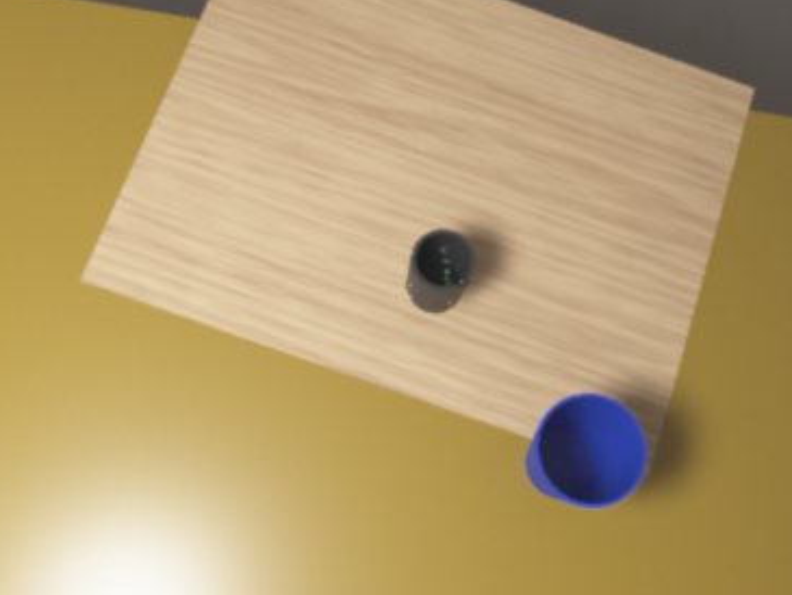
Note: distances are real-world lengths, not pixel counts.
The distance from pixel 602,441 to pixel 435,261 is 20.6 cm.
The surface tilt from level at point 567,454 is 0°.
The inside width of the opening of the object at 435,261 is 4.4 cm.
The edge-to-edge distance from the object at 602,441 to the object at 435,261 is 11.8 cm.
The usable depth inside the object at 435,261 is 6.2 cm.
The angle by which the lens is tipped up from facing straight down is 16°.
